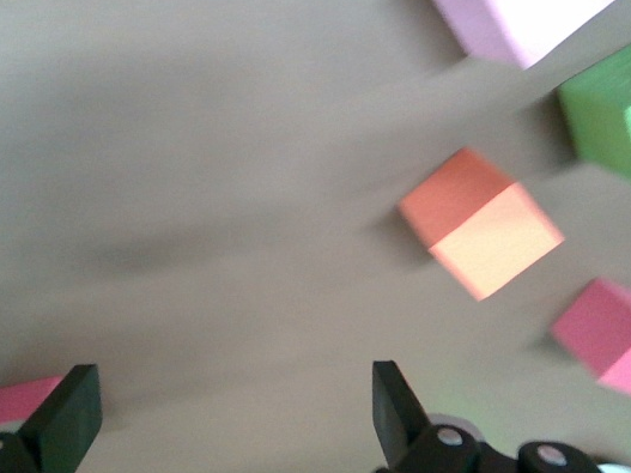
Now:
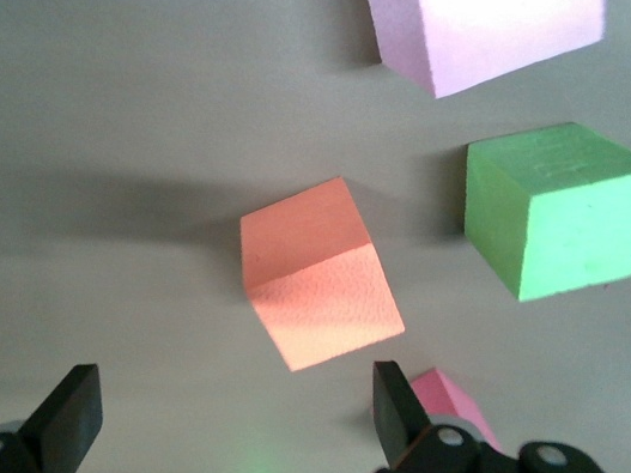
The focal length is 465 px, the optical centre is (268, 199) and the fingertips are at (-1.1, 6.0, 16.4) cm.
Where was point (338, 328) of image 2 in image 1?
[508, 255]
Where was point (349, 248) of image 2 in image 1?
[495, 194]
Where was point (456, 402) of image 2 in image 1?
[628, 302]
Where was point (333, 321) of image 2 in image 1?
[503, 250]
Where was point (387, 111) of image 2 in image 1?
[485, 87]
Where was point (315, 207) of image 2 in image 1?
[456, 174]
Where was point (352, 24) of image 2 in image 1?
[437, 37]
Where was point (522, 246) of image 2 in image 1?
out of view
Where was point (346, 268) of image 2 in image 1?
[500, 208]
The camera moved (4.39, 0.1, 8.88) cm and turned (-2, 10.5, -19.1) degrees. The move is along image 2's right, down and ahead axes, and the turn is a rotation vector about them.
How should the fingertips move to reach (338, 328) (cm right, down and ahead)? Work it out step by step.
Same point in image 1: (508, 255)
Lens distortion: small
With the camera's turn undone = (508, 255) rotated by (2, -10.5, 19.1) degrees = (383, 292)
Disparity in x = 383 - 338 = 45 px
Pixels from centre = 383 - 268 = 115 px
Depth = (focal length * move right - pixels from centre * move ahead) / disparity = (465 * 4.39 - 115 * 8.88) / 45 = (2041.35 - 1021.2) / 45 = 1020.15 / 45 = 22.7 cm
Right of the camera = (x - centre x) * depth / focal length = (338 - 268) * 22.7 / 465 = 3.4 cm
Down from the camera = (y - centre y) * depth / focal length = (328 - 199) * 22.7 / 465 = 6.3 cm
Offset = (right, down, depth) - fingertips = (3.4, 6.3, 22.7) - (-1.1, 6.0, 16.4) = (4.5, 0.3, 6.3) cm
Between the fingers? no
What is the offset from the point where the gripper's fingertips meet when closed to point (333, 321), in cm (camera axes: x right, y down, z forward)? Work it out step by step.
Same point in image 1: (503, 250)
Lens distortion: small
With the camera's turn undone = (503, 250) rotated by (2, -10.5, 19.1) degrees = (380, 286)
Disparity in x = 380 - 333 = 47 px
Pixels from centre = 380 - 268 = 112 px
Depth = (focal length * move right - pixels from centre * move ahead) / disparity = (465 * 4.39 - 112 * 8.88) / 47 = (2041.35 - 994.56) / 47 = 1046.79 / 47 = 22.3 cm
Right of the camera = (x - centre x) * depth / focal length = (333 - 268) * 22.3 / 465 = 3.1 cm
Down from the camera = (y - centre y) * depth / focal length = (321 - 199) * 22.3 / 465 = 5.9 cm
Offset = (right, down, depth) - fingertips = (3.1, 5.9, 22.3) - (-1.1, 6.0, 16.4) = (4.2, -0.1, 5.9) cm
Between the fingers? no
